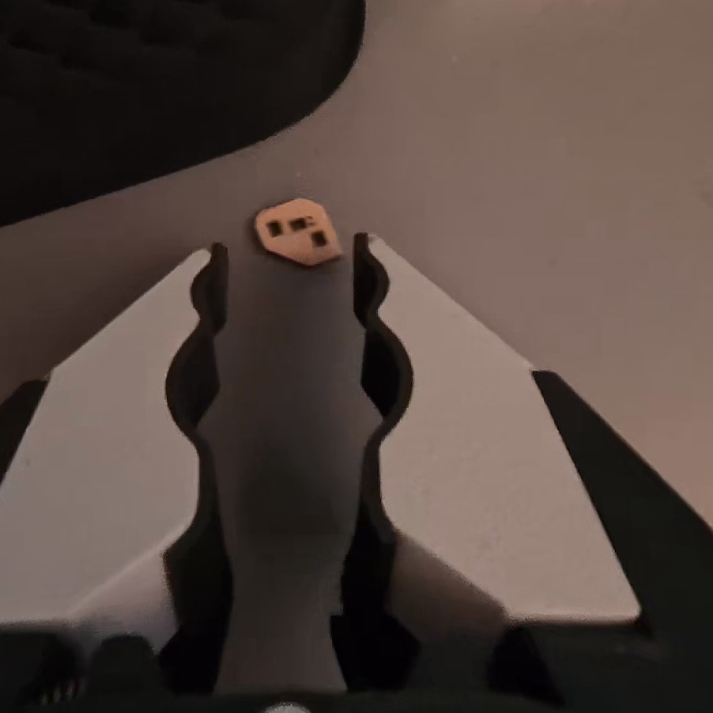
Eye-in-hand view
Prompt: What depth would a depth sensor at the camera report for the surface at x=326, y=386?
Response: That's 15.7 cm.

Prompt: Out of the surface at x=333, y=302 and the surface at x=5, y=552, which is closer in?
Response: The surface at x=5, y=552, by the look of it.

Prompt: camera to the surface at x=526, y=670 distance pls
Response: The depth is 6.6 cm.

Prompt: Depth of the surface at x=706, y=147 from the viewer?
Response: Roughly 17.8 cm.

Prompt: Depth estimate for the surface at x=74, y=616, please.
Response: Around 6.3 cm.

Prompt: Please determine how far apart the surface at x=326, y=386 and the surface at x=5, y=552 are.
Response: About 9.5 cm apart.

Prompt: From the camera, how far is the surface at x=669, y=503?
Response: 8.0 cm or so.

